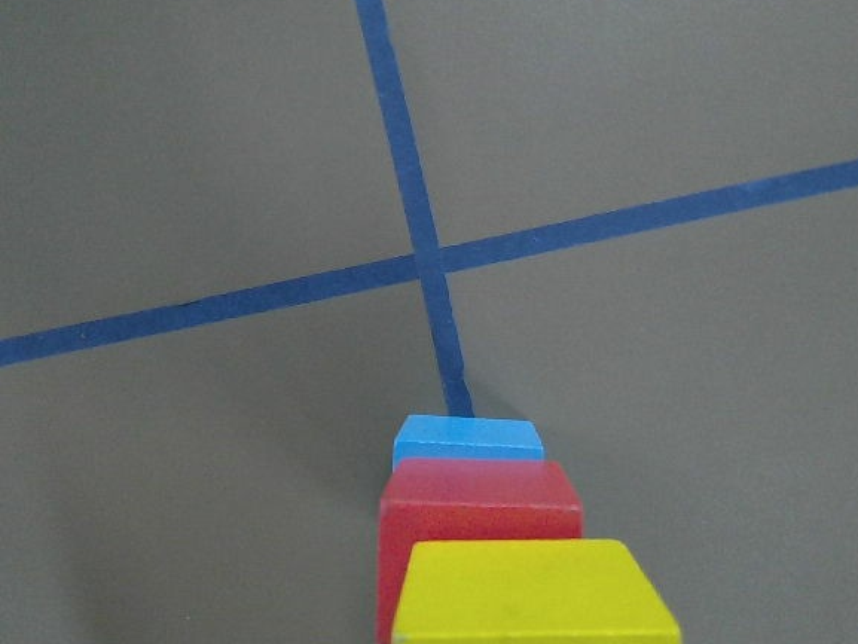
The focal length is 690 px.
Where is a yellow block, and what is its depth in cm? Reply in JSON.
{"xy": [497, 616], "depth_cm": 13.0}
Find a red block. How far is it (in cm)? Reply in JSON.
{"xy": [437, 498], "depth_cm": 18.4}
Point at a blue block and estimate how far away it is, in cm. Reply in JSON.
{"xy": [427, 438], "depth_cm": 22.7}
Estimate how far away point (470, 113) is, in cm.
26.2
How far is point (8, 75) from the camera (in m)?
0.262
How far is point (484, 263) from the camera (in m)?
0.265
